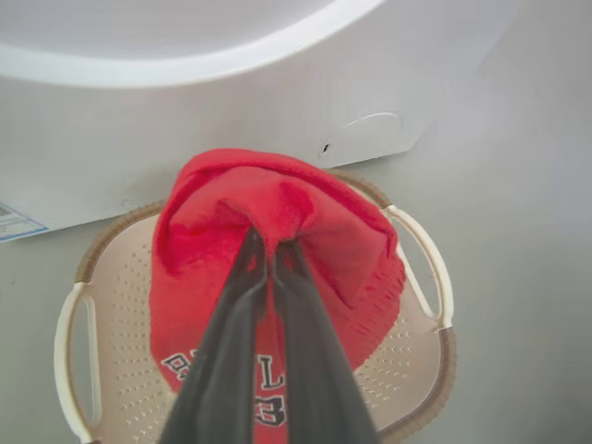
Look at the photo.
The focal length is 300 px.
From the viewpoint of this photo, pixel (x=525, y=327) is 17.2in away.
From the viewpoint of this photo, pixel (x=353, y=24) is 9.3in away.
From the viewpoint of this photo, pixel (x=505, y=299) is 17.6in away.
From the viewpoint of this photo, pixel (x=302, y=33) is 9.4in away.
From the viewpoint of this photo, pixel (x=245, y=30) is 9.1in away.
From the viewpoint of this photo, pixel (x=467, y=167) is 20.7in away.
